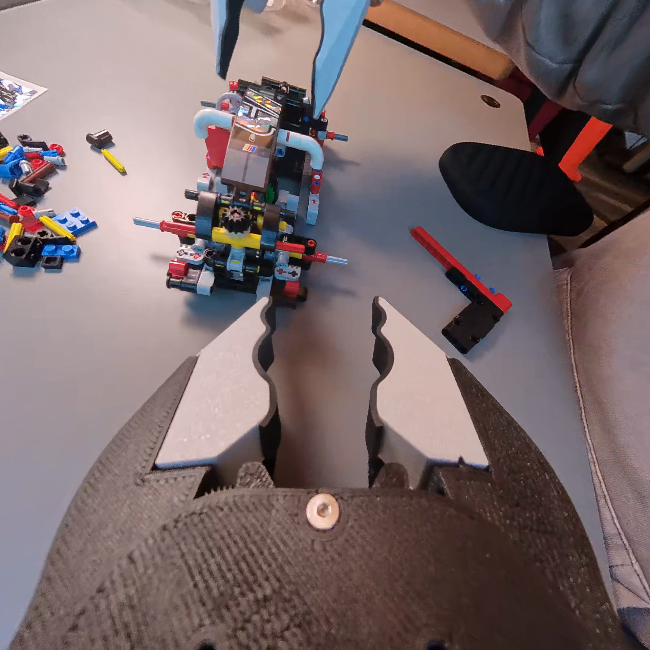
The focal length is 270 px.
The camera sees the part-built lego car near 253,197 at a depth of 15 cm.
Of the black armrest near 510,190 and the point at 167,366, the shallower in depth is the point at 167,366.
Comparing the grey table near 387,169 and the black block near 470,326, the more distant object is the grey table.
